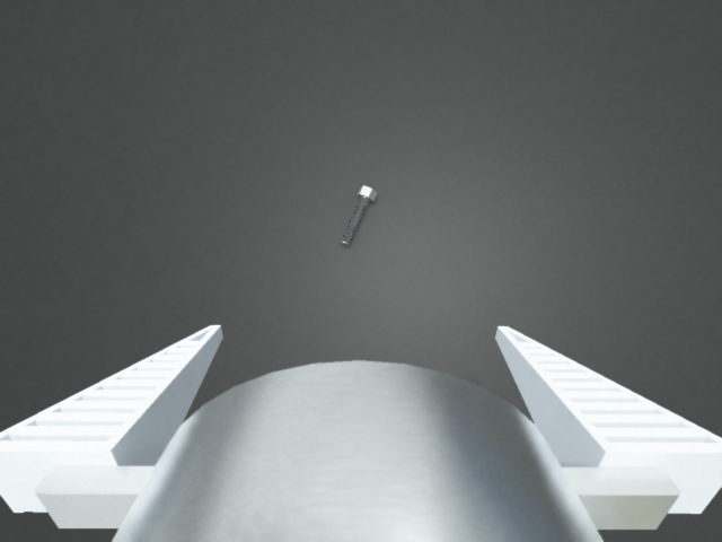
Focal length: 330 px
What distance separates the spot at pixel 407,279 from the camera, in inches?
12.2 inches

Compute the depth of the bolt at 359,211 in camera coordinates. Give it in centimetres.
31.9 centimetres

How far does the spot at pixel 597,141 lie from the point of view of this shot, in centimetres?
30.4 centimetres

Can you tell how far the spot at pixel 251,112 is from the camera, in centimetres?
37.6 centimetres

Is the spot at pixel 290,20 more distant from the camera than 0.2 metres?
yes

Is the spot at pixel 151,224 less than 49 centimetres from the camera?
yes

